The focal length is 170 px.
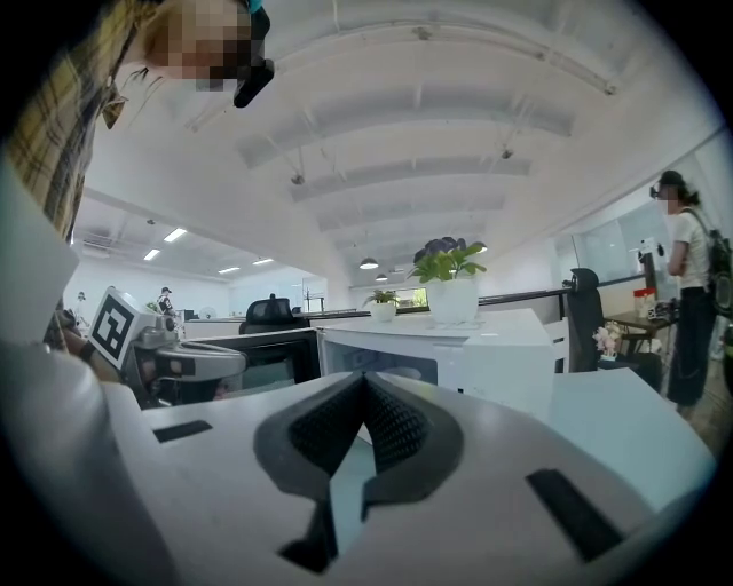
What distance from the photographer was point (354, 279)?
668.9 centimetres

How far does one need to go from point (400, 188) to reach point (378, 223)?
1337 millimetres

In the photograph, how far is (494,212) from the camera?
408.6 centimetres

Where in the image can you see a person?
[687, 310]

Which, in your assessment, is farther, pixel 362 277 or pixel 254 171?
pixel 362 277

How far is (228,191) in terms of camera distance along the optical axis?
211.8cm

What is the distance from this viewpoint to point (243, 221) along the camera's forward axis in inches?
100.61

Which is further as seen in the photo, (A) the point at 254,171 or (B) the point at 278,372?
(A) the point at 254,171

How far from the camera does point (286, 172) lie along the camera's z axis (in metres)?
2.74

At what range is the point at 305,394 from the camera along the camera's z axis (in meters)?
0.07

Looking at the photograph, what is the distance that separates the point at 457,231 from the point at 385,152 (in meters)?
3.64

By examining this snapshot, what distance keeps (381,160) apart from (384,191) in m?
0.90

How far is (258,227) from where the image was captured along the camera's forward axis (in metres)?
2.91

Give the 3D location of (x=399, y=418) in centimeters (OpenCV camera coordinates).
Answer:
(1.6, 6.4, 7.1)

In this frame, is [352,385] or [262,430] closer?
[262,430]

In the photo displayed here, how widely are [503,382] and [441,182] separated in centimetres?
441.0

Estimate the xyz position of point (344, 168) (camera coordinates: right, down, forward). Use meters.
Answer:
(-0.438, -2.369, 3.008)

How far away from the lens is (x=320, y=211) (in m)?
4.28
